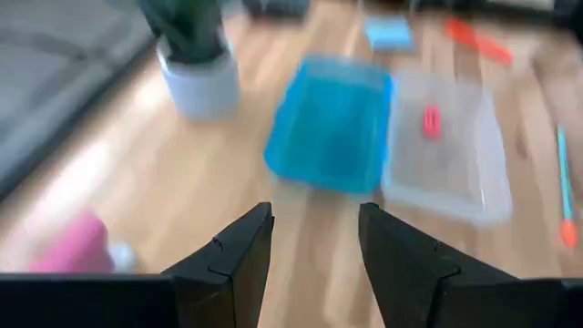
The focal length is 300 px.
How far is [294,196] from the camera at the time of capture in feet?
1.14

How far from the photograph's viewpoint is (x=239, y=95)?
0.44 metres

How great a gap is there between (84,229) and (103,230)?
0.043ft

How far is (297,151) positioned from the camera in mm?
384

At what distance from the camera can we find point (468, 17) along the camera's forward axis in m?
0.63

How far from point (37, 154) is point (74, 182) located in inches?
2.96

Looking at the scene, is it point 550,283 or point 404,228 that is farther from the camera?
point 404,228

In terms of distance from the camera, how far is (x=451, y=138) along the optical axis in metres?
0.41

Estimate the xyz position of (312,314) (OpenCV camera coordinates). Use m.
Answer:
(0.018, 0.136, 0.270)

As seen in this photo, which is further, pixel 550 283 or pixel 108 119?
pixel 108 119

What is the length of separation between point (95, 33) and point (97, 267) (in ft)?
8.34

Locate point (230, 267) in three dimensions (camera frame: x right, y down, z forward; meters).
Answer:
(-0.013, 0.021, 0.061)

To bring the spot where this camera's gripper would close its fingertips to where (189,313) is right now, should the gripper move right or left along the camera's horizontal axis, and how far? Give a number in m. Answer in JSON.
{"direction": "left", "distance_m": 0.023}

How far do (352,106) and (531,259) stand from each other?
0.28 m

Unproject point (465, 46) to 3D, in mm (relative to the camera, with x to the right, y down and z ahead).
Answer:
(331, -230, 561)

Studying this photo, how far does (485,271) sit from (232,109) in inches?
16.01

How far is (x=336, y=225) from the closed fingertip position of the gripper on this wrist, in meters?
0.22

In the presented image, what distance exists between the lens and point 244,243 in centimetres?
7.2

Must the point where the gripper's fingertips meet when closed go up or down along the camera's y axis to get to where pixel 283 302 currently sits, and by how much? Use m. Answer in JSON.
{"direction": "down", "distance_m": 0.109}

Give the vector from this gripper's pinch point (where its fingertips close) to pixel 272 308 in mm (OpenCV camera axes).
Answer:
(-29, 112, 163)

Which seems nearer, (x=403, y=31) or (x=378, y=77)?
(x=378, y=77)

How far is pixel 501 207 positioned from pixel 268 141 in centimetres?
27.3

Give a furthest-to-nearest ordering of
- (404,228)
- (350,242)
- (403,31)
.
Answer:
(403,31), (350,242), (404,228)

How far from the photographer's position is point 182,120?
41.5cm

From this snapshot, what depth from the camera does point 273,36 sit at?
55.6 centimetres

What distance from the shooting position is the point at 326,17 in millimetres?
608

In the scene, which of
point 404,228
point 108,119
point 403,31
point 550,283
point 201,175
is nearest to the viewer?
point 550,283
